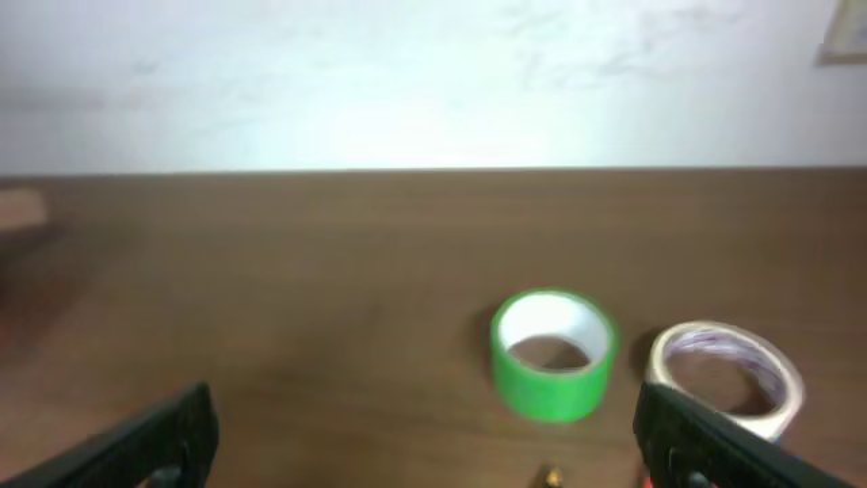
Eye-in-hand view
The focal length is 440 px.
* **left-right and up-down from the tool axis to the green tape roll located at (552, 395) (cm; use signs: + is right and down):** 8.3, 15.0
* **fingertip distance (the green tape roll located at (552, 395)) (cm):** 23.5
